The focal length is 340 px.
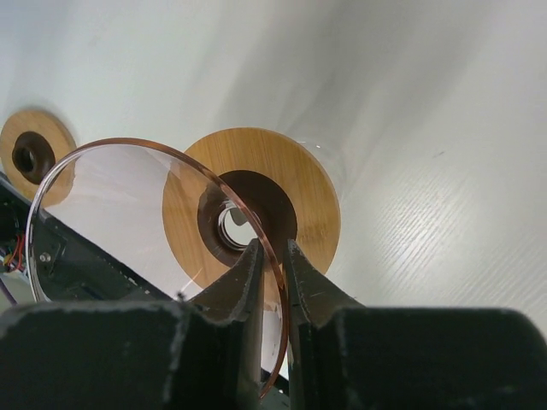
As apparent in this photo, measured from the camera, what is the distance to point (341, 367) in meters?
0.034

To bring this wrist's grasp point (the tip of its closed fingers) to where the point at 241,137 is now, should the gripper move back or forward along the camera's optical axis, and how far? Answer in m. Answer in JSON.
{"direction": "forward", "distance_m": 0.053}

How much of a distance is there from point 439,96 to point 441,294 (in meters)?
0.190

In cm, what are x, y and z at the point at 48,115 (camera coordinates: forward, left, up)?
(41.1, 28.5, 11.4)

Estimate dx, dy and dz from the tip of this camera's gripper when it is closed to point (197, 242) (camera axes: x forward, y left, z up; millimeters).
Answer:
(75, 53, -7)

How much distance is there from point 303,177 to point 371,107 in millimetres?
155

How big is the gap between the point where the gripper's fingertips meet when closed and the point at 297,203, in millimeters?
54

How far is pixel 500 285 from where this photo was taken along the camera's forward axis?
0.314m

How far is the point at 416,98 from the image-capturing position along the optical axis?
11.71 inches

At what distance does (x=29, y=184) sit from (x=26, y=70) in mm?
144

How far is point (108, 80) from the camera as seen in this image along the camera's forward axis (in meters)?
0.381

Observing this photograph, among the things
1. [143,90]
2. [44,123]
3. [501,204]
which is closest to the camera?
[501,204]

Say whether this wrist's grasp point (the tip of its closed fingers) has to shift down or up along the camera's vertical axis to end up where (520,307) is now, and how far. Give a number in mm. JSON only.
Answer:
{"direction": "down", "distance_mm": 79}

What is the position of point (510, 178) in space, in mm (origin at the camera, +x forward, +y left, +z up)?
(291, -205, 25)

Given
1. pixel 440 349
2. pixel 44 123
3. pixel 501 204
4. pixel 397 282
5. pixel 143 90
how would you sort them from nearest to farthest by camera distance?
pixel 440 349 → pixel 501 204 → pixel 397 282 → pixel 143 90 → pixel 44 123

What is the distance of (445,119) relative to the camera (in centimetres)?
29.5

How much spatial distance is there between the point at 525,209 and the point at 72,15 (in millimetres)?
510

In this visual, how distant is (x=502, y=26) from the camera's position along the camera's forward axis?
0.880ft

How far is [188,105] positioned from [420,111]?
0.769 ft

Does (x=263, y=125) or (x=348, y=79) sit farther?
(x=263, y=125)

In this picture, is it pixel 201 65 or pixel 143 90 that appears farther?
pixel 143 90

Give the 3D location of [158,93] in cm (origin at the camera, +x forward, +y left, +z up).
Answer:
(36.8, 13.1, 12.6)

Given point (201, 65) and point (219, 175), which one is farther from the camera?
point (201, 65)

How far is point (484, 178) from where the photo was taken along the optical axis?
29.7cm

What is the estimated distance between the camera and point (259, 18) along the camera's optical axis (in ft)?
1.048

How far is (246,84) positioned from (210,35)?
62mm

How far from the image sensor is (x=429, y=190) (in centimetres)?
31.2
